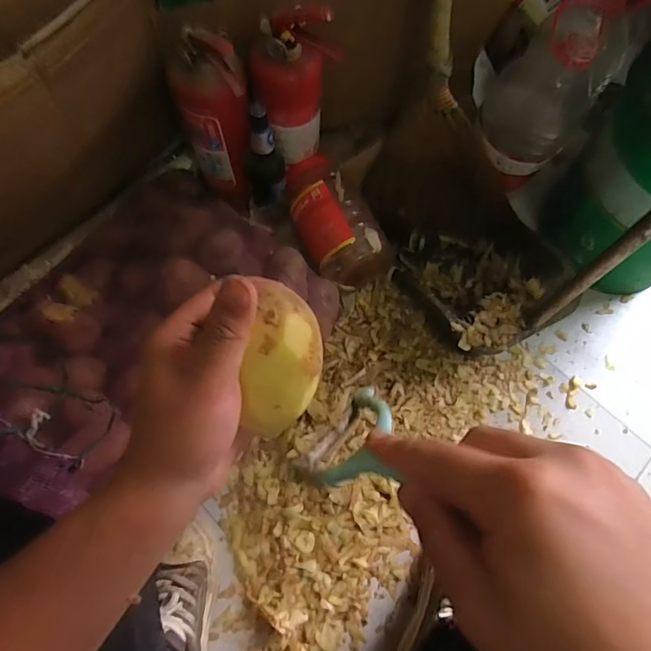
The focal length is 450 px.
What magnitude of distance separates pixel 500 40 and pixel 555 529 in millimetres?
1195

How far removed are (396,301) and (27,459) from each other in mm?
606

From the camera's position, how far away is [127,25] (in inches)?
24.07

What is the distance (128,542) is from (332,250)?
604 millimetres

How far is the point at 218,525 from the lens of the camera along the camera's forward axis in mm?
697

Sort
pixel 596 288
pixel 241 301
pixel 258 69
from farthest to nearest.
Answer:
pixel 596 288 > pixel 258 69 > pixel 241 301

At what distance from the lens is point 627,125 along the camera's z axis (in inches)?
26.43

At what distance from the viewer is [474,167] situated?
82.5 centimetres

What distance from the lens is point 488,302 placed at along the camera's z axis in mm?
736

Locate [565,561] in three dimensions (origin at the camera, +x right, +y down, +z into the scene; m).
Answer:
(0.076, 0.075, 0.143)

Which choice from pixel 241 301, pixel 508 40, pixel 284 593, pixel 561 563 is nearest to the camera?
pixel 561 563

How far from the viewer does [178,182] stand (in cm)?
86.0

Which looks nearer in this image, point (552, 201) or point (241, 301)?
point (241, 301)

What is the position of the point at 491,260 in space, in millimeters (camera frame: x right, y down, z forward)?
(327, -127, 886)

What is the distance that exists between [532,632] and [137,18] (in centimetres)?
77.6

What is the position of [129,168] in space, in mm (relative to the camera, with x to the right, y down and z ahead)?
(-360, -289, 827)

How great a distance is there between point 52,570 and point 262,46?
738 mm

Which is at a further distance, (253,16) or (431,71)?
(431,71)

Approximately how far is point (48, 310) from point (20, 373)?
0.415ft

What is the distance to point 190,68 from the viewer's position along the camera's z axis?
2.183ft

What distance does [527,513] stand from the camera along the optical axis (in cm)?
15.1

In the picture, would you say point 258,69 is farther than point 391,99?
No

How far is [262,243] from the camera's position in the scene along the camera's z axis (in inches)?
27.95
